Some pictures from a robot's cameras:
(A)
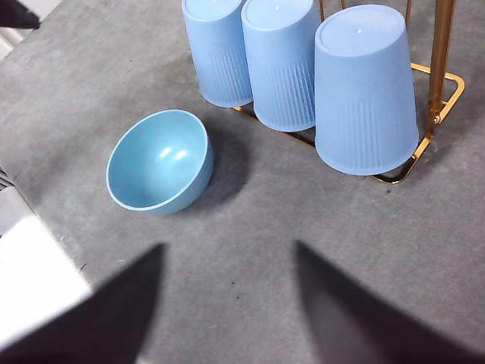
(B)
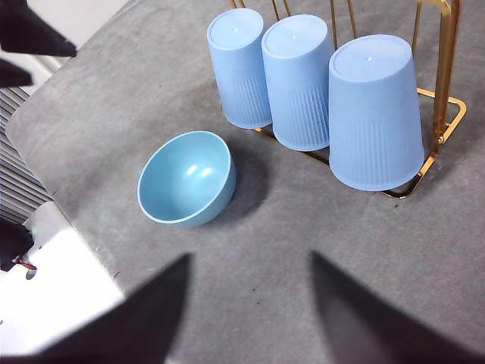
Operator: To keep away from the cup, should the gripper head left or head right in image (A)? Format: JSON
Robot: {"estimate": "left"}
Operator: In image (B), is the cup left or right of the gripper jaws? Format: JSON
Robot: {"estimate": "right"}
